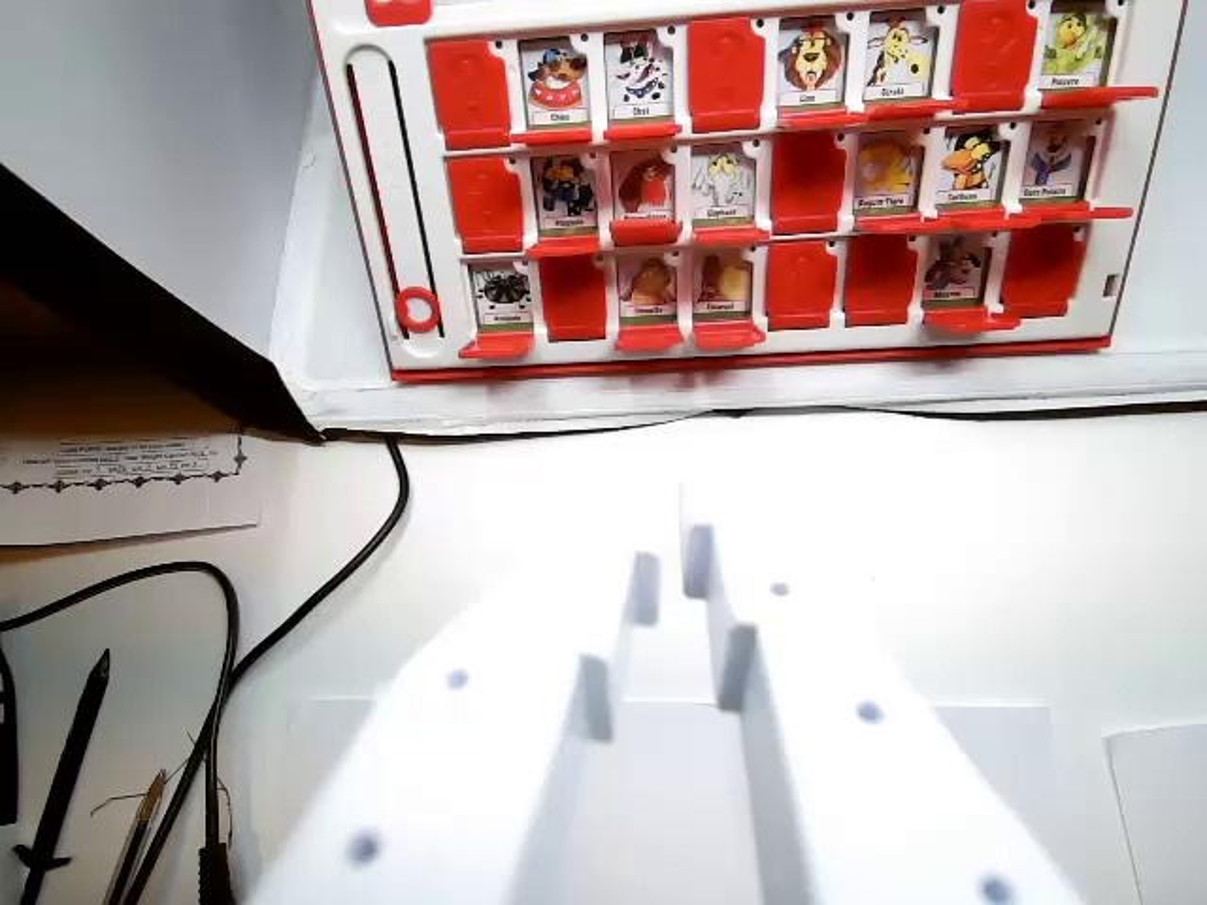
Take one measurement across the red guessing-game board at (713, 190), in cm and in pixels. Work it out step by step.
True size ≈ 31.6 cm
Edges: (349, 190), (1147, 190)
Size in pixels = 1147 − 349 = 798 px
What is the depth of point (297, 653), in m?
0.28
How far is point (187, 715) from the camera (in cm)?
27.4
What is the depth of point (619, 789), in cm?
25.2
